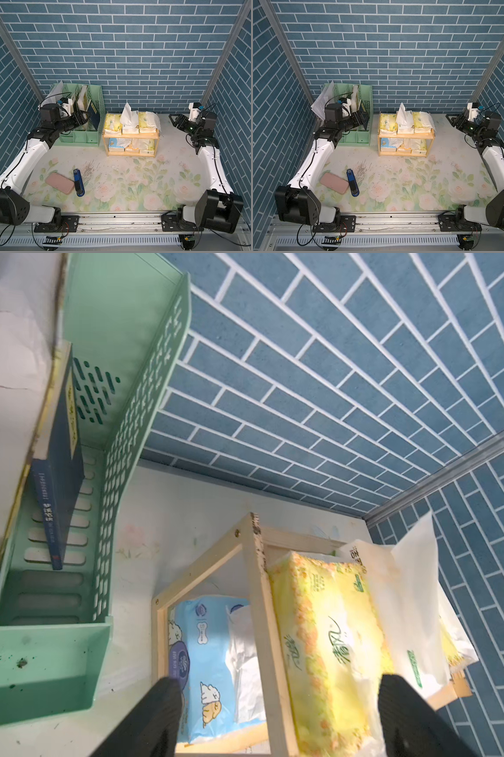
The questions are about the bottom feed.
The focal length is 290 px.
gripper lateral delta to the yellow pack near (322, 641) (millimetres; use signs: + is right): 30
